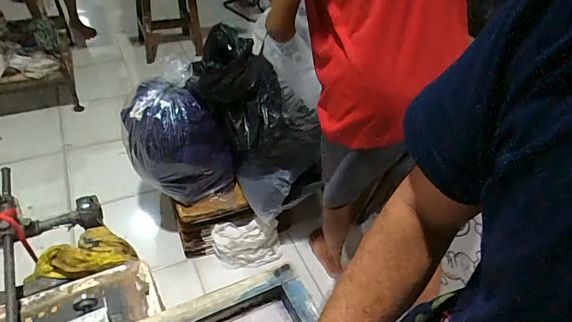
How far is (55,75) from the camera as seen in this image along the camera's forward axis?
188.8 cm

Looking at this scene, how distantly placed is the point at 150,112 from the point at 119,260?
27.14 inches

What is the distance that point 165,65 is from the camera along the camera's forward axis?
4.140 feet

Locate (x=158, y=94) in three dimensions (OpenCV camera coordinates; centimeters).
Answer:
(-42.2, -22.0, 128.1)

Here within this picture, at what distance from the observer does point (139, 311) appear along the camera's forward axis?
60.8 cm

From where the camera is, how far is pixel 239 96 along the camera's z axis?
4.301 feet

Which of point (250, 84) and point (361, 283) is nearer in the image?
point (361, 283)

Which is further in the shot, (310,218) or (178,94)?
(310,218)

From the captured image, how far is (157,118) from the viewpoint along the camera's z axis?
1246 millimetres

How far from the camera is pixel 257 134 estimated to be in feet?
4.433

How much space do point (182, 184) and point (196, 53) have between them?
1667 mm

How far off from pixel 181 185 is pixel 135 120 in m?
0.286

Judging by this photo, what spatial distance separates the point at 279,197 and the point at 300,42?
0.539 metres

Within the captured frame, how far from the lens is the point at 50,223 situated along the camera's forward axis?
0.682m

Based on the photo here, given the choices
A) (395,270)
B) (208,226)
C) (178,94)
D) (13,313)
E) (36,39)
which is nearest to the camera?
(395,270)

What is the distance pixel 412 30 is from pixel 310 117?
0.616m

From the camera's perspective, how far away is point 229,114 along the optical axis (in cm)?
132.6

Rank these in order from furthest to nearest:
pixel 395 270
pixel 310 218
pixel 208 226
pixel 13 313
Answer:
1. pixel 310 218
2. pixel 208 226
3. pixel 13 313
4. pixel 395 270

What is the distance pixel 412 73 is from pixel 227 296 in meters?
0.598

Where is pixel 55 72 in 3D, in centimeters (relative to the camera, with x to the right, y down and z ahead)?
(-112.1, -43.0, 188.8)

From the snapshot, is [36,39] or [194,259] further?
[36,39]

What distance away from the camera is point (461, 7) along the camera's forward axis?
32.81 inches

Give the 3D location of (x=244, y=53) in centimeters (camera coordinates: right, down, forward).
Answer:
(-13.1, -34.1, 123.0)
